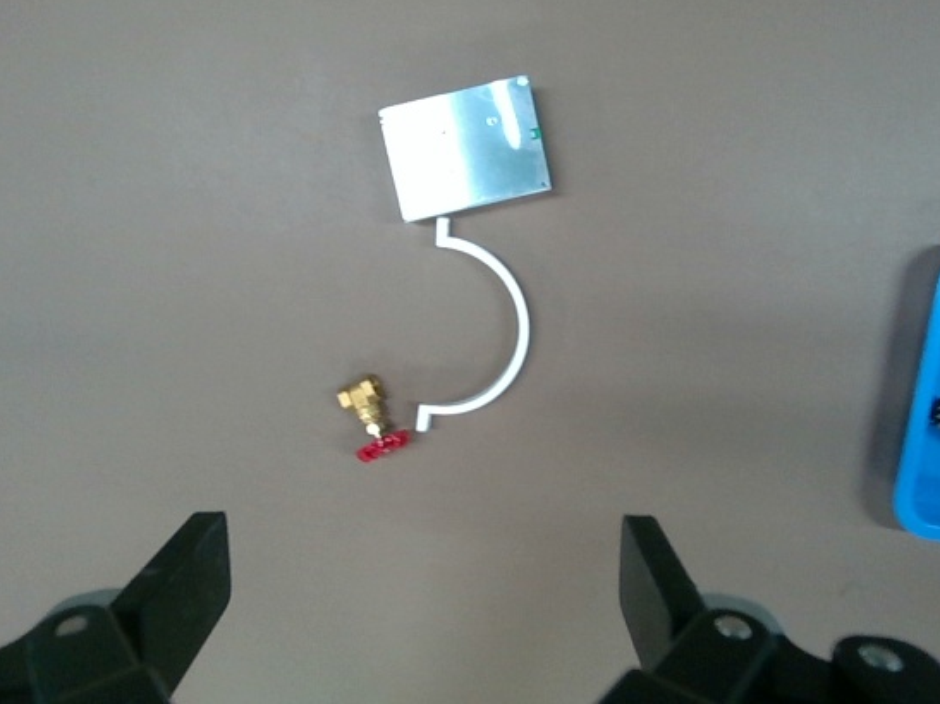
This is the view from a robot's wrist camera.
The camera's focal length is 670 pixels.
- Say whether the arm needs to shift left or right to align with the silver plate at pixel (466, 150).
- The lateral correction needed for the silver plate at pixel (466, 150) is to the right.
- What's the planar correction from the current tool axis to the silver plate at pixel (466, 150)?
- The alignment correction needed for the silver plate at pixel (466, 150) in the gripper frame is 1.0 cm right and 15.4 cm up.
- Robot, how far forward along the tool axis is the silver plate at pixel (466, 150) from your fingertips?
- Along where the gripper points, the separation between its tips and the silver plate at pixel (466, 150) is 42.2 cm.
